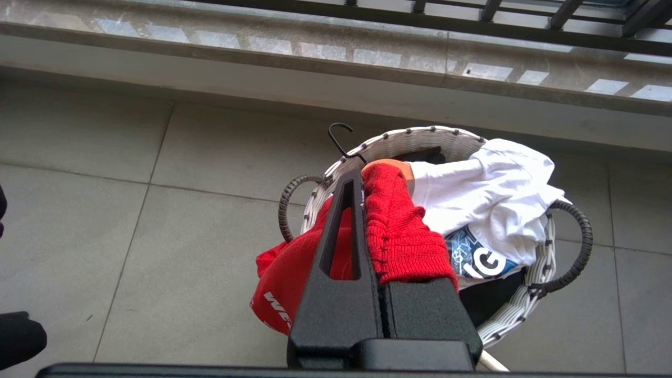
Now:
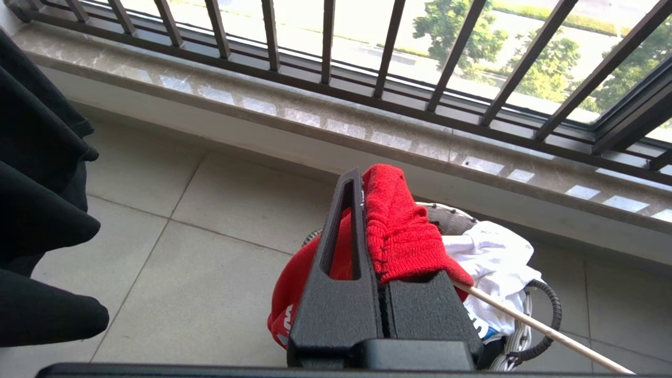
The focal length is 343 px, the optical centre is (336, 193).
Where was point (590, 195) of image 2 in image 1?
[618, 89]
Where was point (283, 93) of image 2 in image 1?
[240, 18]
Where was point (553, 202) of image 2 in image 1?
[573, 103]
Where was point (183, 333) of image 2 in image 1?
[187, 299]
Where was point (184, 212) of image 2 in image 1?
[163, 175]
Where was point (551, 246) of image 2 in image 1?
[570, 154]
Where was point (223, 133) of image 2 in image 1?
[185, 79]
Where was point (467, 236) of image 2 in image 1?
[475, 160]
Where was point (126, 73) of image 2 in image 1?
[48, 21]
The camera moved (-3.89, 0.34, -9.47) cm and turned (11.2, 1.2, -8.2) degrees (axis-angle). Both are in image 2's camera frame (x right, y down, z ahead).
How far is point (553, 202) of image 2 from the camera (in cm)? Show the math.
In image 1: (573, 103)
Lens distortion: small
Without the rotation = (573, 103) rotated by (-11.2, -1.2, 8.2) degrees = (563, 205)
Disparity in x = 563 - 553 = 10 px
Pixels from centre = 563 - 336 = 227 px
Depth = (focal length * move right - pixels from centre * move ahead) / disparity = (343 * (-3.89) - 227 * (-9.47)) / 10 = (-1334.27 - (-2149.69)) / 10 = 815.42 / 10 = 81.5 cm
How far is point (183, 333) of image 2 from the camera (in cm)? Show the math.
In image 1: (187, 299)
Lens distortion: small
Without the rotation = (187, 299) rotated by (-11.2, -1.2, 8.2) degrees = (146, 354)
Disparity in x = 146 - 183 = -37 px
Pixels from centre = 146 - 336 = -190 px
Depth = (focal length * move right - pixels from centre * move ahead) / disparity = (343 * (-3.89) - (-190) * (-9.47)) / (-37) = (-1334.27 - 1799.3) / (-37) = -3133.57 / (-37) = 84.7 cm
